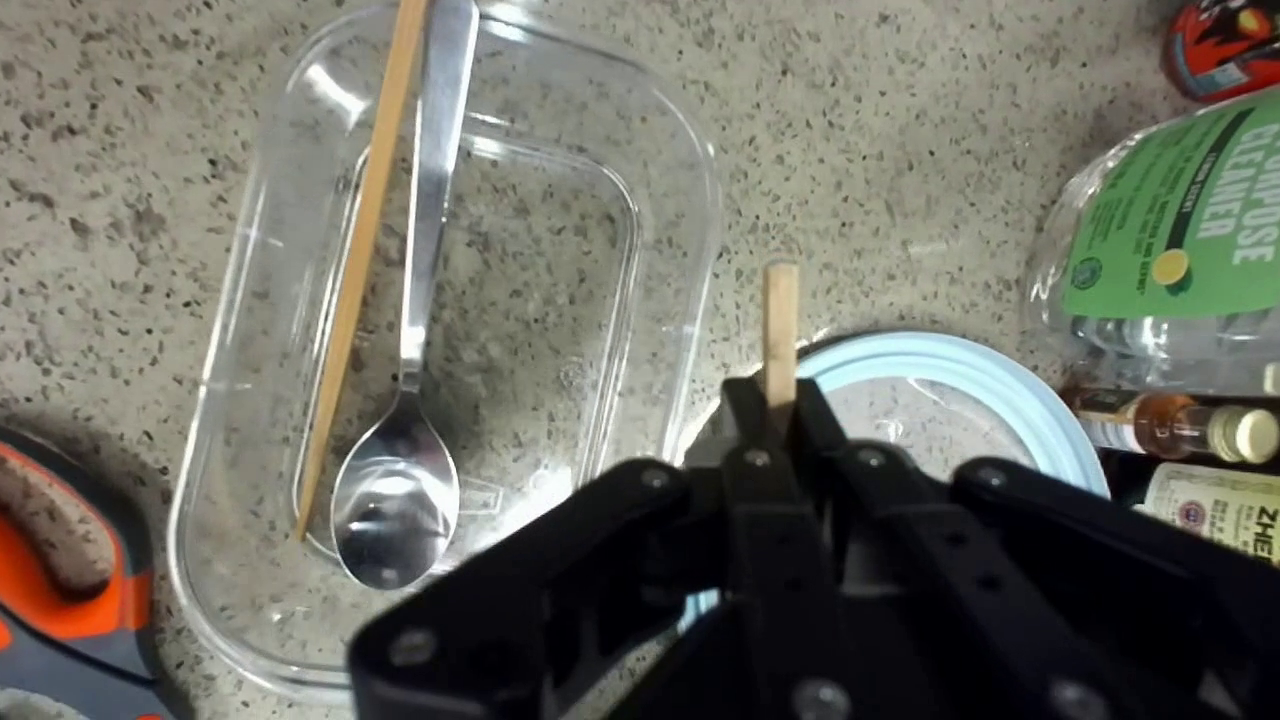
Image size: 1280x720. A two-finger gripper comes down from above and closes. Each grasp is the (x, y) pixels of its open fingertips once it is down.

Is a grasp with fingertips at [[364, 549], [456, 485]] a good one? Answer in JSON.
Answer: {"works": false, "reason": "too_narrow"}

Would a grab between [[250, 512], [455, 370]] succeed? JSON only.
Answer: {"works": false, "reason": "slips"}

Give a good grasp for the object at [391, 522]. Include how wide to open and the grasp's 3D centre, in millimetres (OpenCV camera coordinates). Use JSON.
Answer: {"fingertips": [[305, 559], [486, 436]], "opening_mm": 72, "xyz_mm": [-85, 47, 254]}

